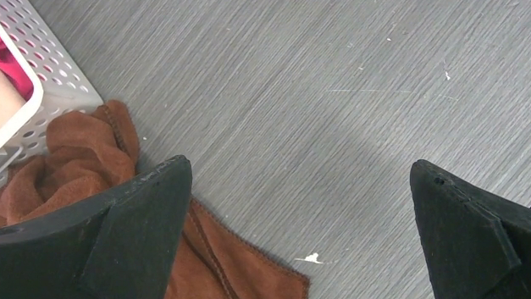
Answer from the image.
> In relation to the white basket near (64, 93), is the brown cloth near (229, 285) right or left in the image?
Right.
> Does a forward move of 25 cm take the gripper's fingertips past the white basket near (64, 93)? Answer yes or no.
Yes.
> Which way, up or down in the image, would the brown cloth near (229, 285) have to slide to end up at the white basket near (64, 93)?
Up.
